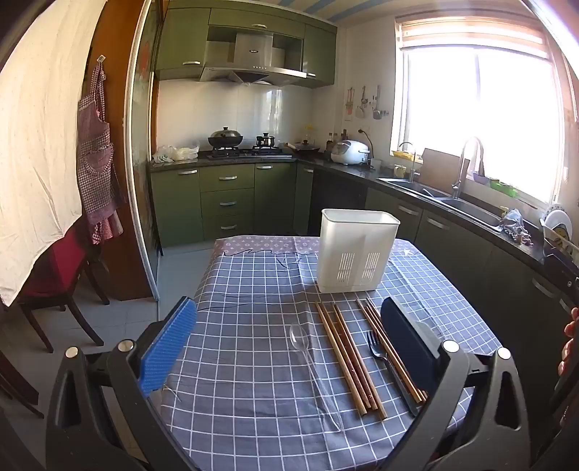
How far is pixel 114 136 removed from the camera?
793 millimetres

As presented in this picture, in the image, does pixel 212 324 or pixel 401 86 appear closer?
pixel 212 324

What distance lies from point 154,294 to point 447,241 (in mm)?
1697

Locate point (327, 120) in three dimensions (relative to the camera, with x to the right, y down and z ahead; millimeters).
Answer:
(427, -1257, 2139)

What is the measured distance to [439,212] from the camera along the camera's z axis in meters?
0.84

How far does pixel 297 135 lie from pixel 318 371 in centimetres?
250.6

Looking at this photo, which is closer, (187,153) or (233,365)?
(233,365)

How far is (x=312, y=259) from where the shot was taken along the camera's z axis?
55.0 centimetres

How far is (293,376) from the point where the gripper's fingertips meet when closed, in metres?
0.21

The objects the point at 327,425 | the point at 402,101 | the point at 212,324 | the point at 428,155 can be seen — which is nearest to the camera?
the point at 327,425

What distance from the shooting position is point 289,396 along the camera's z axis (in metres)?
0.23

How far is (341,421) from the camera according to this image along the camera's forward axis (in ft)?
0.65

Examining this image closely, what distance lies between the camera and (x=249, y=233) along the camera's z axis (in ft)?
6.81

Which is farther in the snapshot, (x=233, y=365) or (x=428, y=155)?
(x=428, y=155)

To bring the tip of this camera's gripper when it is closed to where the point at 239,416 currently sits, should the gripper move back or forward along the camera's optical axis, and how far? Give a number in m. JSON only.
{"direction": "forward", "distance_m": 0.071}

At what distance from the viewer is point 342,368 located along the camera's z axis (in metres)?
0.27

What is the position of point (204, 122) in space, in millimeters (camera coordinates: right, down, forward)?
(-819, -1131, 1882)

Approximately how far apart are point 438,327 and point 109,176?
1.41 m

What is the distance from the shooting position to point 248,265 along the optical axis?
51.3cm

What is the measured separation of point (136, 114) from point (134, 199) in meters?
0.59

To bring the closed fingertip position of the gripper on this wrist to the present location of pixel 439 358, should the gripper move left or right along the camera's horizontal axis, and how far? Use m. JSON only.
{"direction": "right", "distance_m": 0.054}

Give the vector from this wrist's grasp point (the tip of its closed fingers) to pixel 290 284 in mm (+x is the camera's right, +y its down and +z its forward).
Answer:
(7, 64, 325)

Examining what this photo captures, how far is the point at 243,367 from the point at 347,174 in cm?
134.2

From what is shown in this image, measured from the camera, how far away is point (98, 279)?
3.619 ft

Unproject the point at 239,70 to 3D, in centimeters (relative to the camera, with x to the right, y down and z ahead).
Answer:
(-41.7, -143.1, 148.6)

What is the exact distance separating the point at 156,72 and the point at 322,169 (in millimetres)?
1675

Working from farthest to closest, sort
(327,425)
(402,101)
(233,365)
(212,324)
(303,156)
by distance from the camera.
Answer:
(303,156)
(402,101)
(212,324)
(233,365)
(327,425)
